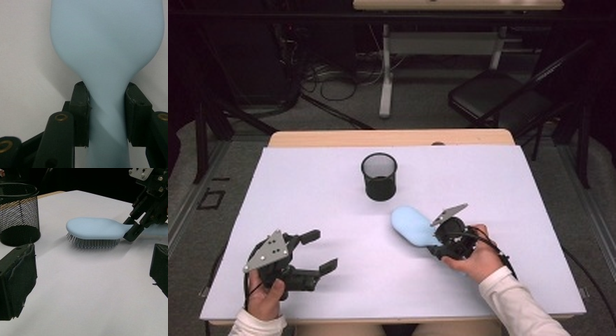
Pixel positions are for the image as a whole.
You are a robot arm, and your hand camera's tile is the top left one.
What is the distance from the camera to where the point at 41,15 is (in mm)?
142

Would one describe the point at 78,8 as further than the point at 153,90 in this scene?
No

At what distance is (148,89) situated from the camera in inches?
4.64

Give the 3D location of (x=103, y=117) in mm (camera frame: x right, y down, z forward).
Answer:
(10, 18, 79)

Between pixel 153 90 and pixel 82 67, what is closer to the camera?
pixel 82 67

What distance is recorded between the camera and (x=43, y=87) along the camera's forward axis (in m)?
0.125

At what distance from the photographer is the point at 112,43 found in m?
0.069

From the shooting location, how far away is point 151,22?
0.068 metres

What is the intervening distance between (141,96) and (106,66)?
24mm

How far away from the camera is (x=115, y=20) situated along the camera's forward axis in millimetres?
68

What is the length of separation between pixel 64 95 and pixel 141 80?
0.062m

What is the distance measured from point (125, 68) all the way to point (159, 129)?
3.0 cm

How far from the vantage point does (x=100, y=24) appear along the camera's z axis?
0.227 ft

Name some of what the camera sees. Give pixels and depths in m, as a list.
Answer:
- hairbrush [108,52]: 0.070 m

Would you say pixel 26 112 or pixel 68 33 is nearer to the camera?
pixel 68 33

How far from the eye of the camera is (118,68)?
7.0 cm

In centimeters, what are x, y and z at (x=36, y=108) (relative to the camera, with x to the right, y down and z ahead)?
(-3.7, 1.9, 12.1)

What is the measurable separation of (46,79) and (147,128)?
0.282 feet
